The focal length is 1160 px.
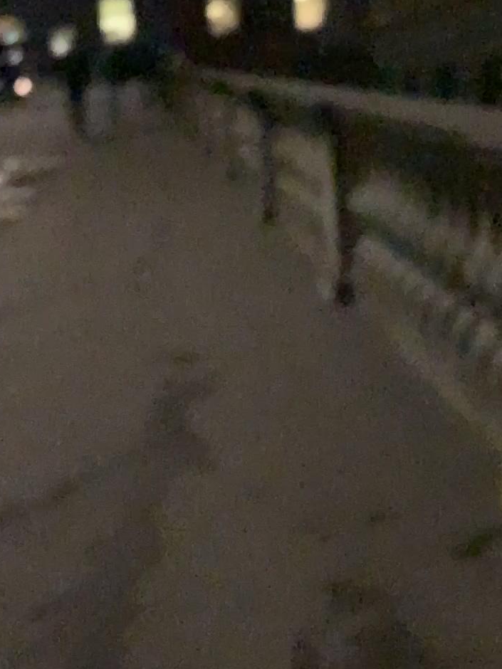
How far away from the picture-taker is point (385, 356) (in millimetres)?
4851

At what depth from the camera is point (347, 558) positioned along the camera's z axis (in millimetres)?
3080

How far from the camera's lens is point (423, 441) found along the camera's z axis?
12.6 ft

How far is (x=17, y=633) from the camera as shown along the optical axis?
2885mm

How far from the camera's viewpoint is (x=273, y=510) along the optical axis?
3.46 meters

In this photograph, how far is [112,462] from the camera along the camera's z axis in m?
4.03

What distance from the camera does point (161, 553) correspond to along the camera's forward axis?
128 inches
